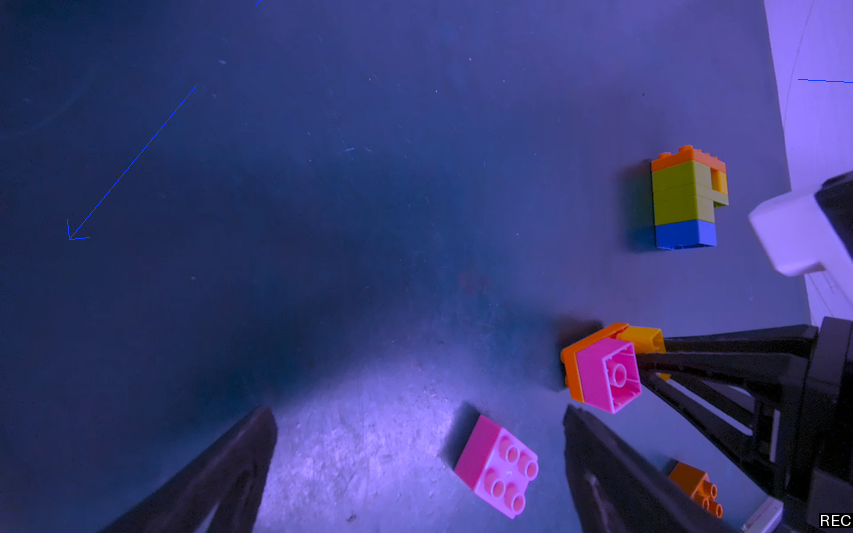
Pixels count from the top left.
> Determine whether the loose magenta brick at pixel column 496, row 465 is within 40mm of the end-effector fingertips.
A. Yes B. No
B.
